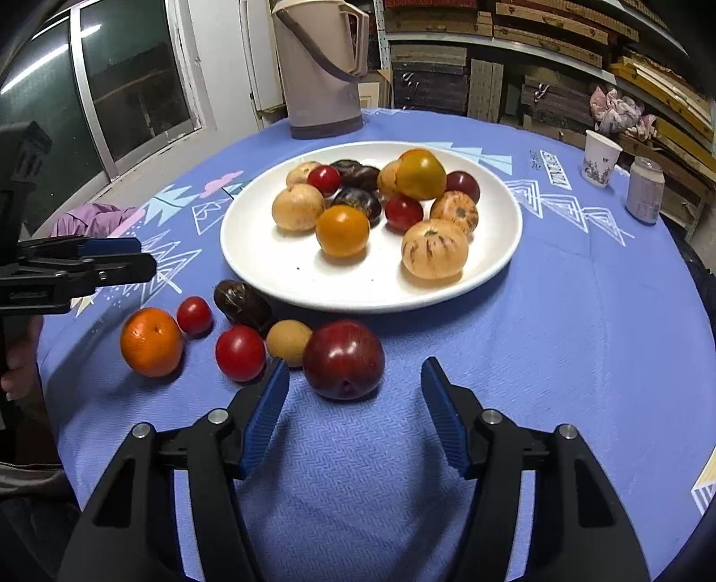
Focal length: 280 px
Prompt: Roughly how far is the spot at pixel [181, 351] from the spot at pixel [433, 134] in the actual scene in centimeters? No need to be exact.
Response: around 50 cm

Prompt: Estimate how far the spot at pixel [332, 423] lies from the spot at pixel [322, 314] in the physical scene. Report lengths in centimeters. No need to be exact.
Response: around 7 cm

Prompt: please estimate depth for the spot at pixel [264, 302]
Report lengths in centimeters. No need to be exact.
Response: around 16 cm

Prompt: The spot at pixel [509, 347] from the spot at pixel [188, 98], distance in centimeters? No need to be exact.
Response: around 164 cm

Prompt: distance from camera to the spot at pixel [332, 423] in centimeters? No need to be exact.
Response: around 13 cm

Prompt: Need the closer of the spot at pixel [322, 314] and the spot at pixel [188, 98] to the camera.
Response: the spot at pixel [322, 314]

